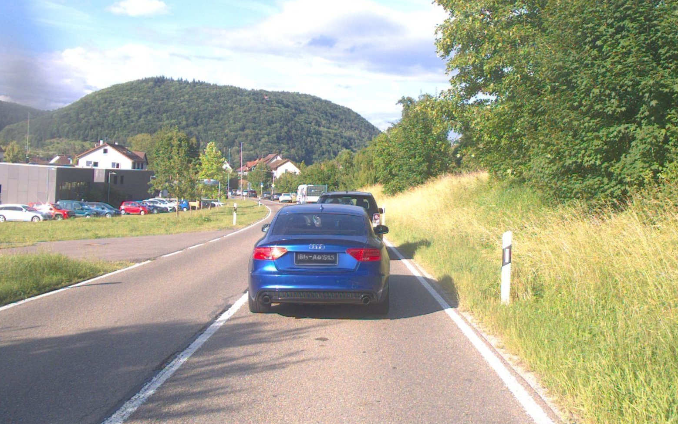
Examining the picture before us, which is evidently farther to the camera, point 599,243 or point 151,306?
point 599,243

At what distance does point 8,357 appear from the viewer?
6.66 m

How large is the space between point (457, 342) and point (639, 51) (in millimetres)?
11281

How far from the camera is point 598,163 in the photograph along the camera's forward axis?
16790 mm

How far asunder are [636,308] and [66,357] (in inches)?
240

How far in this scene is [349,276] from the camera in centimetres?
826

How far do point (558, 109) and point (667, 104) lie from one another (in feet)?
11.7

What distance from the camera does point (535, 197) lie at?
855 inches

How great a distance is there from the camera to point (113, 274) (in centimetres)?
1345

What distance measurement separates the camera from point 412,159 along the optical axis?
56669mm

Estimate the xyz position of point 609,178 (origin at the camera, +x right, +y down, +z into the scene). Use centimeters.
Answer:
(674, -79, 1719)

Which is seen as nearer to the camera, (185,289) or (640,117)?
(185,289)

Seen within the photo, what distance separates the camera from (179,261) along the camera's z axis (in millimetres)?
16163

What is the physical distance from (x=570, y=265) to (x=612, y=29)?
829 centimetres

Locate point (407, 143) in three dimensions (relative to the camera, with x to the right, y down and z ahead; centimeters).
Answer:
(548, -524, 5607)

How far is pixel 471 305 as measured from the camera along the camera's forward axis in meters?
9.76

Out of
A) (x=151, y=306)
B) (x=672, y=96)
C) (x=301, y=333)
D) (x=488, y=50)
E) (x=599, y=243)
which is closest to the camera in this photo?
(x=301, y=333)

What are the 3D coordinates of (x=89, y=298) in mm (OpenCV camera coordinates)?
(-3578, 1188, 10354)

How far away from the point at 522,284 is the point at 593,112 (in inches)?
377

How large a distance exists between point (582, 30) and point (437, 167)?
47553 millimetres

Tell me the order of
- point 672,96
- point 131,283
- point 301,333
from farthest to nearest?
1. point 672,96
2. point 131,283
3. point 301,333

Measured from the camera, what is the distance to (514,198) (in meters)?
23.9

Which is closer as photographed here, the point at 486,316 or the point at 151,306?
the point at 486,316
